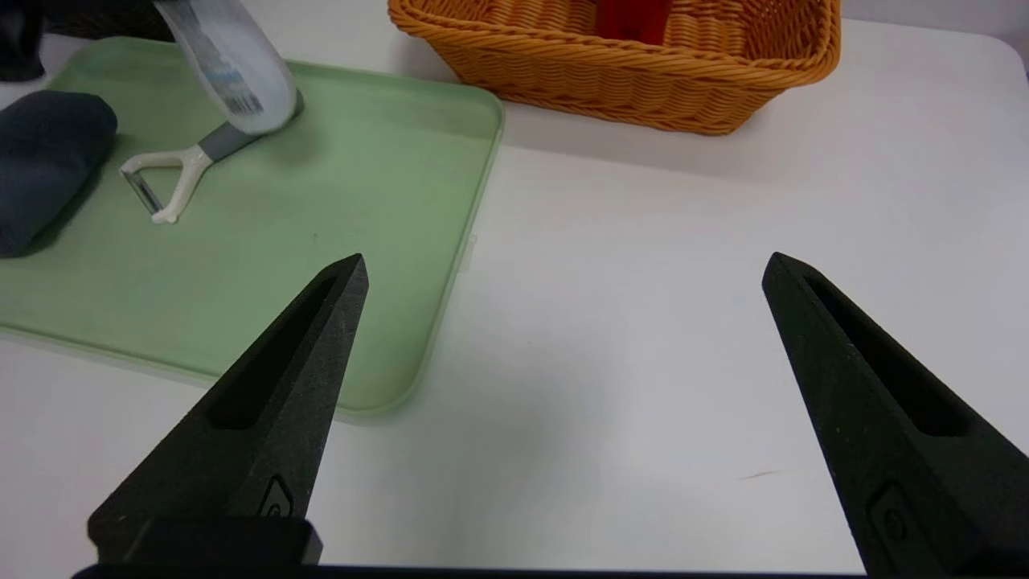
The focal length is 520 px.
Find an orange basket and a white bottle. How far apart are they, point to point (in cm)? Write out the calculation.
Orange basket: at (601, 81), depth ≈ 36.4 cm
White bottle: at (230, 53), depth ≈ 30.6 cm
Gap across the image ≈ 22.9 cm
Depth gap = 36.4 − 30.6 = 5.8 cm
Distance = √(gap across the image² + depth gap²) = √(22.9² + 5.8²) = 23.6 cm
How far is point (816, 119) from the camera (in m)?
0.409
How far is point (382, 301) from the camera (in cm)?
34.1
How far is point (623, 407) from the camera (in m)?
0.306
